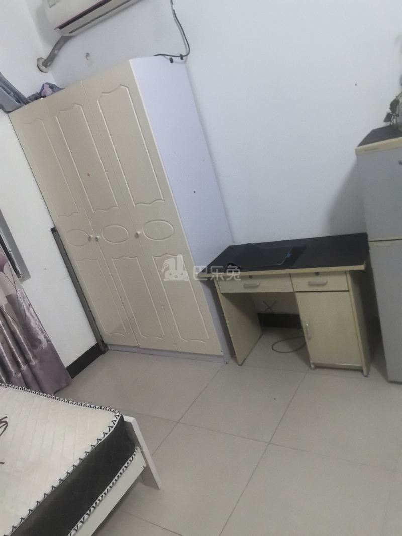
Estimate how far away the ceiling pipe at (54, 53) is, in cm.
312.3
